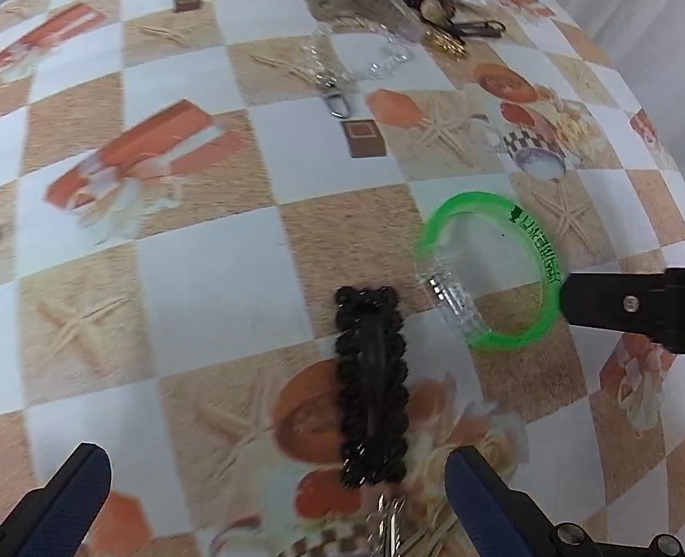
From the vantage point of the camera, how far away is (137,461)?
0.131 meters

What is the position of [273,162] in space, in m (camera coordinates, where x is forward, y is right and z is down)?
(0.188, -0.032, -0.057)

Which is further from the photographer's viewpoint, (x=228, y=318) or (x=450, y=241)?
(x=450, y=241)

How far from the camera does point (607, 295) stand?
11.6 centimetres

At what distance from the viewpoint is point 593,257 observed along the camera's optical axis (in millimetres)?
208

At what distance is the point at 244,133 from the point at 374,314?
11.2 cm

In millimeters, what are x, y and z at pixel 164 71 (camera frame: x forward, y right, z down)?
(201, -99, -128)

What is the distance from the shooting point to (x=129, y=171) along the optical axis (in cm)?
17.5

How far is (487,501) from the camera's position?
8.0cm

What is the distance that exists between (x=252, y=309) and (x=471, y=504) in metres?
0.112

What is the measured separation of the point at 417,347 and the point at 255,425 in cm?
7.4

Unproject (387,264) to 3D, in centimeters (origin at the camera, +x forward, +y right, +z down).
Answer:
(17.9, 2.0, -0.7)

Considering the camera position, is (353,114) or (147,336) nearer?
(147,336)

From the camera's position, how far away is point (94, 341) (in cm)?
14.4

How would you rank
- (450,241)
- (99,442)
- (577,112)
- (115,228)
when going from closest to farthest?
1. (99,442)
2. (115,228)
3. (450,241)
4. (577,112)

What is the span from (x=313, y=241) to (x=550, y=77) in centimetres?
25.6

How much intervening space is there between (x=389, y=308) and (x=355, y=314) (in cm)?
1.4

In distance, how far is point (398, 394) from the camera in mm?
152

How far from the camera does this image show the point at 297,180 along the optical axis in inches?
7.34

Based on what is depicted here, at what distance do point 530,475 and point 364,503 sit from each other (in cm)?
8.2

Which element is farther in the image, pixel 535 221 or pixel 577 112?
pixel 577 112

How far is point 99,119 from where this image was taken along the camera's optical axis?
0.183 m

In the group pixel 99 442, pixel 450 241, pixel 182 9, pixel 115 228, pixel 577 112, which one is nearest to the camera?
pixel 99 442
